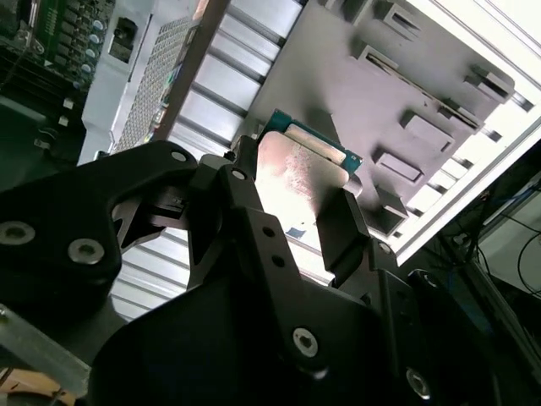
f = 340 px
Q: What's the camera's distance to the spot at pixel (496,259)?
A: 138 cm
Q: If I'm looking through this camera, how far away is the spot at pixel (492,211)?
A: 117 cm
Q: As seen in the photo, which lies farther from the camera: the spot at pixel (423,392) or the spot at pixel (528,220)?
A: The spot at pixel (528,220)
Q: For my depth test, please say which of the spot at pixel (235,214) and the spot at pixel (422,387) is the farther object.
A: The spot at pixel (235,214)
